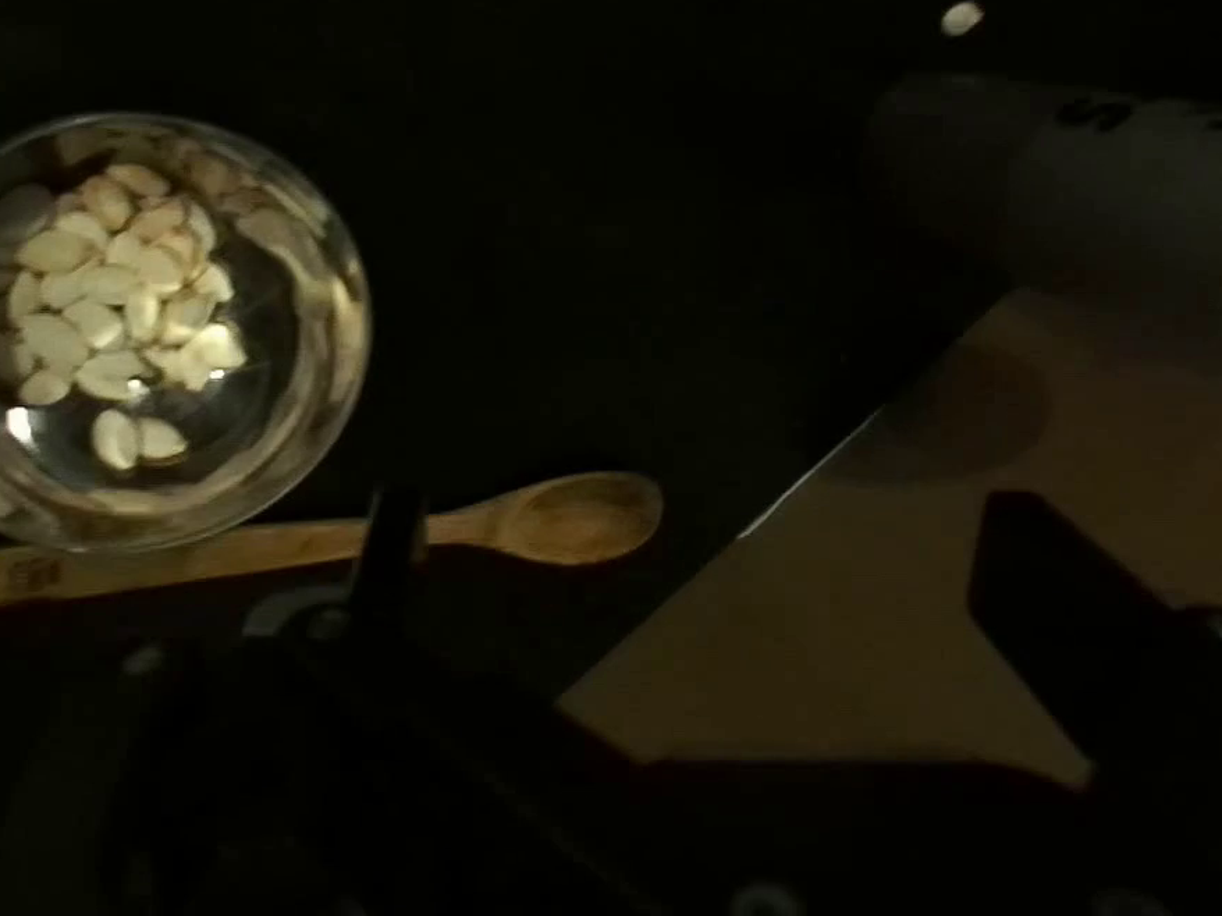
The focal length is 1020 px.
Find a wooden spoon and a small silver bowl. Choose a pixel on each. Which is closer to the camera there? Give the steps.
Wooden spoon: pixel (579, 524), depth: about 44.6 cm
Small silver bowl: pixel (272, 393), depth: about 30.8 cm
Depths: 30.8 < 44.6
Answer: small silver bowl
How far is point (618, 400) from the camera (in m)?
0.434
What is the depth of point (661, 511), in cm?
46.3
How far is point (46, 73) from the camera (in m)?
0.274
